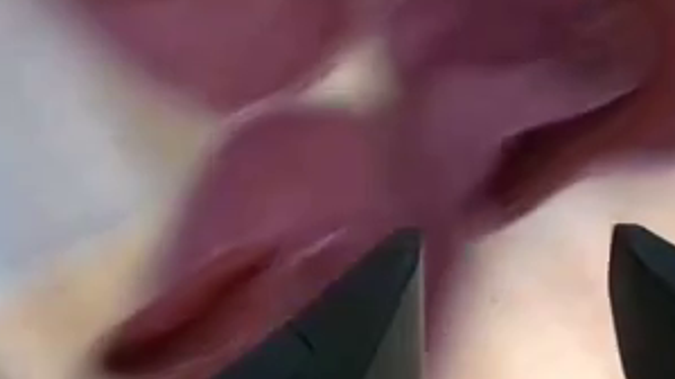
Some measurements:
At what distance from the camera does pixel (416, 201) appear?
I'd estimate 15.0 in.
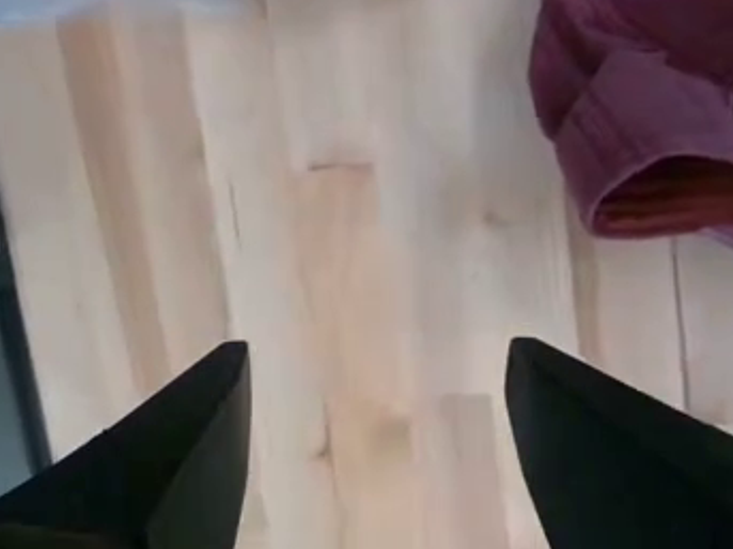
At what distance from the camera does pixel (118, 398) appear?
I'd estimate 16.2 in.
